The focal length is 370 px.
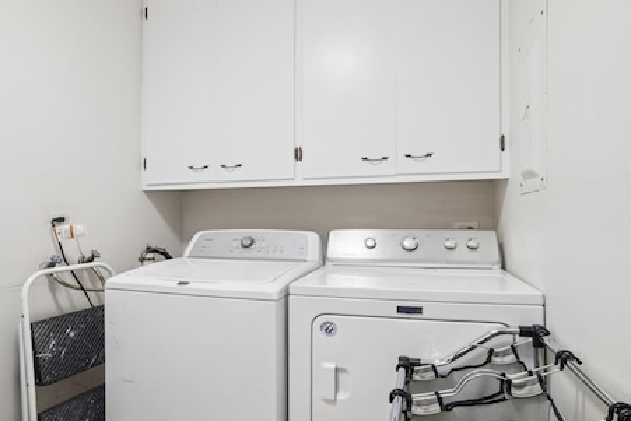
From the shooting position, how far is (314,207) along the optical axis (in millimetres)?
2299

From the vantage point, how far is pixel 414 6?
176 cm

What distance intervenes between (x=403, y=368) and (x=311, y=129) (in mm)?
1200

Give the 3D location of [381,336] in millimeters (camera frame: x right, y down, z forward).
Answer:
(226, 443, 1338)

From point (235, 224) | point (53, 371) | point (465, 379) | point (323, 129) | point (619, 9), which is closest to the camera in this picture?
point (619, 9)

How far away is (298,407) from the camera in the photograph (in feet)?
4.65

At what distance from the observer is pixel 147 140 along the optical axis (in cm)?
217

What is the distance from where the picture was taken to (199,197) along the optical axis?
8.37 feet

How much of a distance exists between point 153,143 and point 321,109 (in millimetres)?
1038

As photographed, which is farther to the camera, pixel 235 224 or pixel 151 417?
pixel 235 224

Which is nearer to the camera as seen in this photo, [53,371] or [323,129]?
[53,371]

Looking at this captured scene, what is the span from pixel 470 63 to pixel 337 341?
1.33 meters

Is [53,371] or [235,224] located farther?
[235,224]

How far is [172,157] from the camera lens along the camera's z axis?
83.7 inches

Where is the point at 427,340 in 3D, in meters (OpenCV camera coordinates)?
(0.37, 0.44, 1.30)

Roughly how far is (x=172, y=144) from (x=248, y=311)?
3.94 ft

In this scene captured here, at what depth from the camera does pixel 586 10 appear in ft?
3.06

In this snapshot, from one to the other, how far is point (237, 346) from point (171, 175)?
1.16 meters

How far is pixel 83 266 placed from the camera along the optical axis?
161 centimetres

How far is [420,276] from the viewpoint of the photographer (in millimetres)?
1632

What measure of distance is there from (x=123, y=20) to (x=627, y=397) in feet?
8.43

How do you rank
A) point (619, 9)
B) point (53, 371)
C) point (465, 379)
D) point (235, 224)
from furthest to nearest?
point (235, 224)
point (53, 371)
point (465, 379)
point (619, 9)

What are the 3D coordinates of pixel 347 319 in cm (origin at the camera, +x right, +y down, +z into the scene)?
(11, 39, 137)
